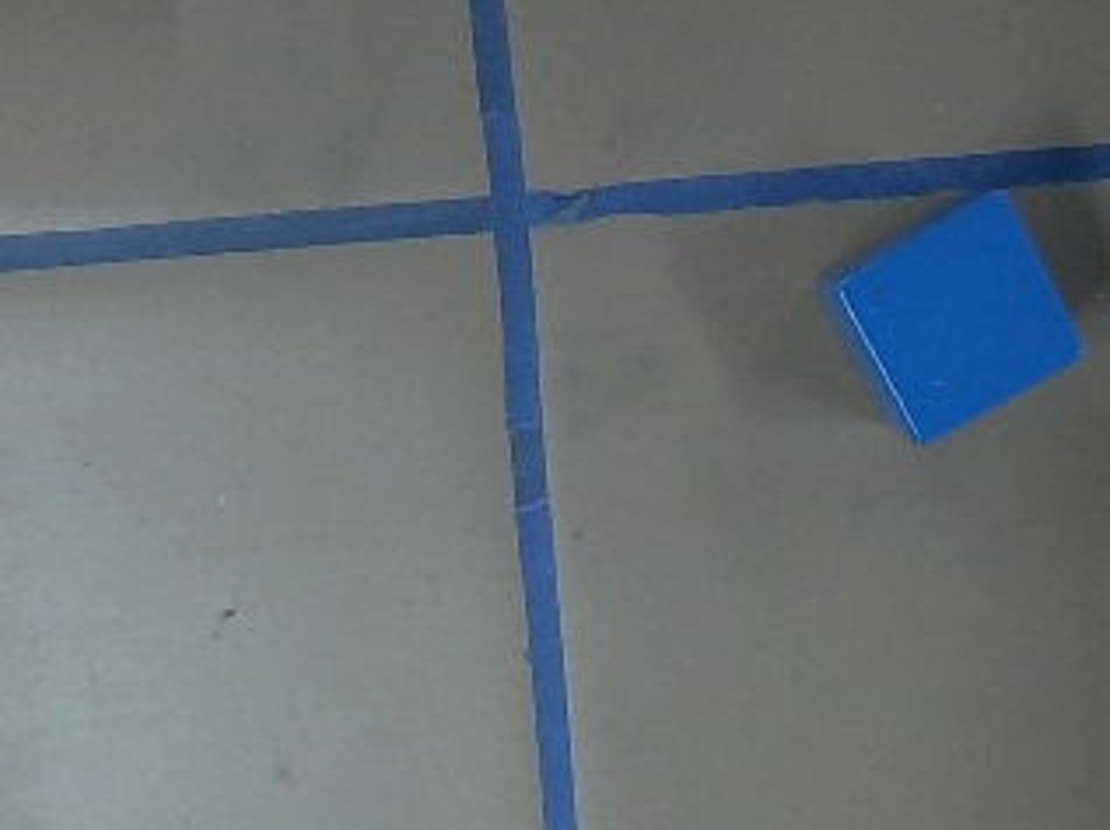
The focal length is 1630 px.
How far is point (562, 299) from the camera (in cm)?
46.8
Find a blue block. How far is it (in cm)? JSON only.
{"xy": [954, 313], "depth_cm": 41.9}
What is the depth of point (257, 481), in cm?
47.9
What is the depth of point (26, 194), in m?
0.462
